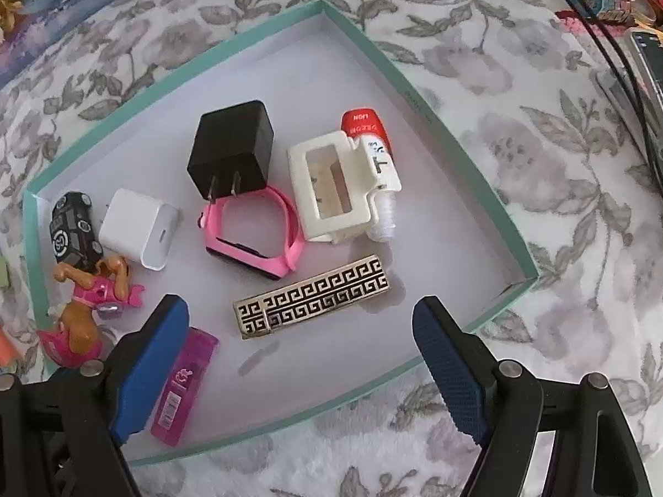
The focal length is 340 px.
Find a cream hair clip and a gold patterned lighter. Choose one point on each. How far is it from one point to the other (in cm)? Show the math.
Cream hair clip: pixel (336, 187), depth ≈ 17.1 cm
Gold patterned lighter: pixel (313, 294), depth ≈ 16.5 cm
Gap in the image plane ≈ 5.5 cm
Depth gap = 17.1 - 16.5 = 0.6 cm
Straight-line distance = sqrt(gap in the image plane^2 + depth gap^2) = sqrt(5.5^2 + 0.6^2) = 5.5 cm
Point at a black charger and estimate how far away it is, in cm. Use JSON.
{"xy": [231, 148], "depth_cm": 17.1}
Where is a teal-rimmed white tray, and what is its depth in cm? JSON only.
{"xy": [438, 180], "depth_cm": 18.6}
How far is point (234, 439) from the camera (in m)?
0.15
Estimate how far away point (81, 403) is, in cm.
5.7
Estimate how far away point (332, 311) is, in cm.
16.5
